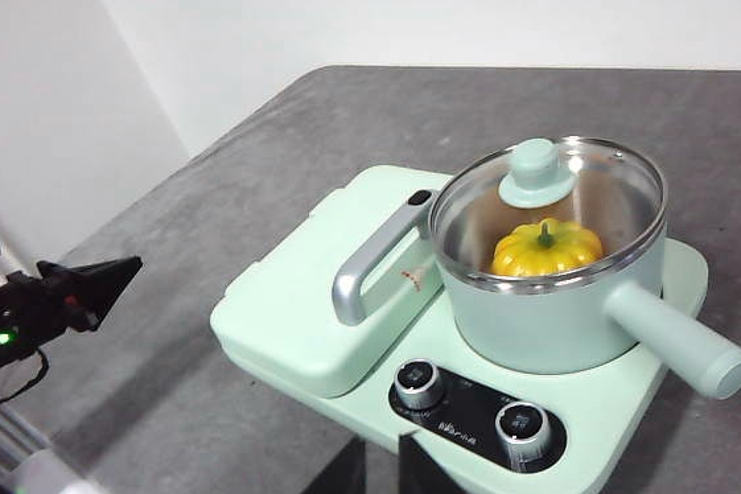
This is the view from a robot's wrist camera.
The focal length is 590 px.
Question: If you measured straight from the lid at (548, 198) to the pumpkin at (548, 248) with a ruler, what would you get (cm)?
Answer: roughly 5.8 cm

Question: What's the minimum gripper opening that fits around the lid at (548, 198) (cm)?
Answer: About 10.0 cm, judging by the image.

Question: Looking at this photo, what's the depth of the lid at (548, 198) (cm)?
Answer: I'd say 38.2 cm.

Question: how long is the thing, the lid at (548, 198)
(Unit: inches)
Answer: Best guess, 5.9 in.

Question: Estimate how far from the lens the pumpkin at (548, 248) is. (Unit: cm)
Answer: It's 43.1 cm away.

